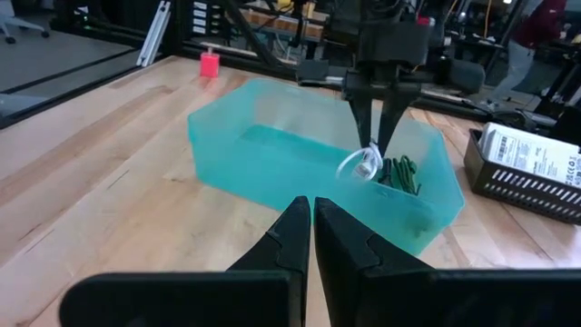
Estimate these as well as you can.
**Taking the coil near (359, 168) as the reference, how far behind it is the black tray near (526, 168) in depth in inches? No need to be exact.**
3

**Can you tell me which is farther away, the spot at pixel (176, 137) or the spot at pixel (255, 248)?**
spot at pixel (176, 137)

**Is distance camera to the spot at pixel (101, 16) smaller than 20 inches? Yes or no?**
no

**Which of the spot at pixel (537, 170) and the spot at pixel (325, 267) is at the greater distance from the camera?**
spot at pixel (537, 170)

